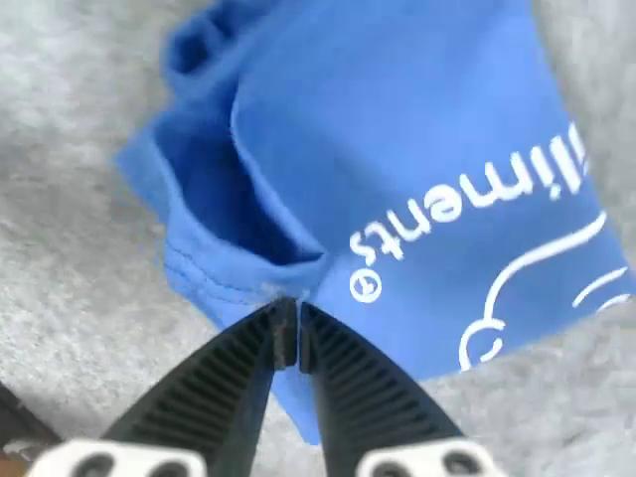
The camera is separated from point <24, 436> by 248 mm.
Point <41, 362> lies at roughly 225 mm from the camera.
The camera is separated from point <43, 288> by 203 mm.
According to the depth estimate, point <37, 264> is 197 mm from the camera.
